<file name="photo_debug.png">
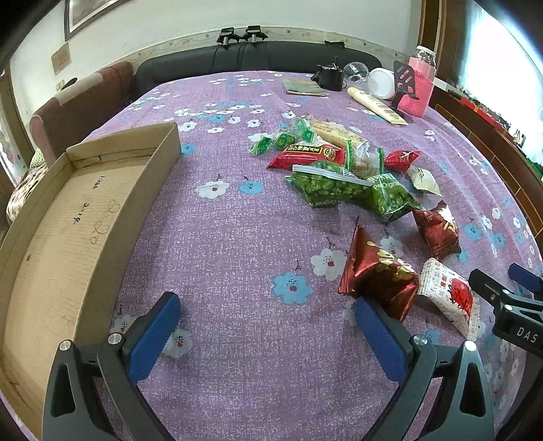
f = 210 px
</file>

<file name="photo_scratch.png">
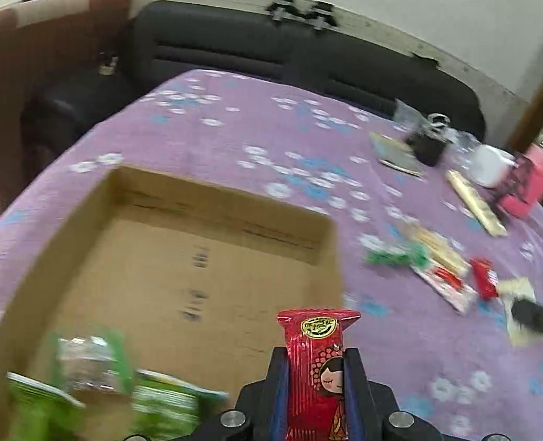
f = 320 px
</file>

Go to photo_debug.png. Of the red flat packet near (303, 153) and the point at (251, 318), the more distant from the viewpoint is the red flat packet near (303, 153).
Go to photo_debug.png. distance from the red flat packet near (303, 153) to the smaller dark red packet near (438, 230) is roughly 13 cm
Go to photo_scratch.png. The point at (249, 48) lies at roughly 129 cm from the camera.
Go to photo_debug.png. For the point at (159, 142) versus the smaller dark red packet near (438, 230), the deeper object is the point at (159, 142).
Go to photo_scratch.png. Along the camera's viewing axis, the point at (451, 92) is 133 cm out.
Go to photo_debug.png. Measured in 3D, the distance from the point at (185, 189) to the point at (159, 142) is 7 cm.
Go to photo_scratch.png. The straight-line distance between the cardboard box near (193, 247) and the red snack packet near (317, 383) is 18 cm.
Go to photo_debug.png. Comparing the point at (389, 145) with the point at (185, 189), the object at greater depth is the point at (389, 145).
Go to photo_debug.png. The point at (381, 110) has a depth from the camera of 28 cm.
